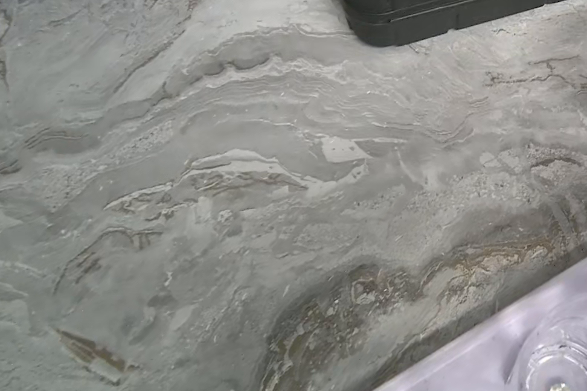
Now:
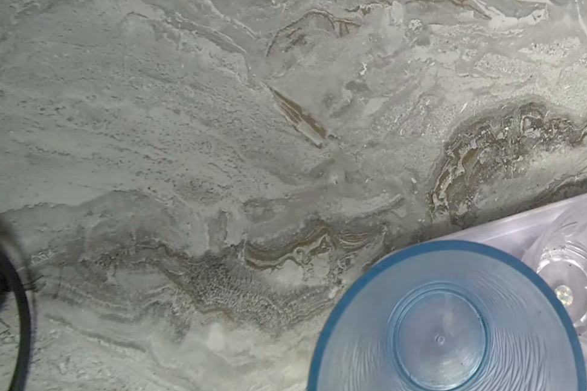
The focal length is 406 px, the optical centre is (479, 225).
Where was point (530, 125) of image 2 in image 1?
[362, 290]
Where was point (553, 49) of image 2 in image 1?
[378, 202]
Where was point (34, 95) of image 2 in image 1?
out of view
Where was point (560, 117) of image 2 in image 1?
[394, 273]
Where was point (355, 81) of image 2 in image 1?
[158, 295]
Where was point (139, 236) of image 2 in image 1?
out of view
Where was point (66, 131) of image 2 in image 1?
out of view
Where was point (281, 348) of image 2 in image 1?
out of view
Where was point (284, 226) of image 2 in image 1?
out of view
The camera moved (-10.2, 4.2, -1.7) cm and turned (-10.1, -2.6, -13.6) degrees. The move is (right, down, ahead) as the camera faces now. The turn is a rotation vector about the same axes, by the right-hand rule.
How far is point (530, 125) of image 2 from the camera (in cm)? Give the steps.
Match in image 1: (362, 290)
Lens distortion: small, but non-square pixels can throw off triangulation
Depth ≈ 28.8 cm
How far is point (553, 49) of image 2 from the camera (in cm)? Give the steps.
Match in image 1: (378, 202)
Lens distortion: small, but non-square pixels can throw off triangulation
Depth ≈ 29.9 cm
